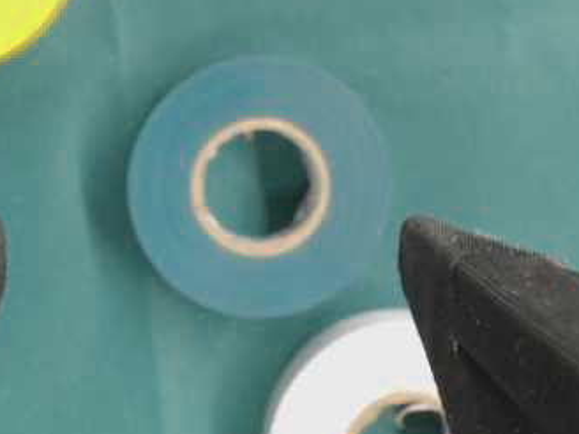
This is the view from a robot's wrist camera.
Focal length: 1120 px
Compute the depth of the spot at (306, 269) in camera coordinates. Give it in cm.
31.9cm from the camera.
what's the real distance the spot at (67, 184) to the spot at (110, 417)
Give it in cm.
That's roughly 6.9cm.
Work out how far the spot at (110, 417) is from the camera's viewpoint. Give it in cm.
Close to 32.6cm.
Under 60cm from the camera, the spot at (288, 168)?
yes
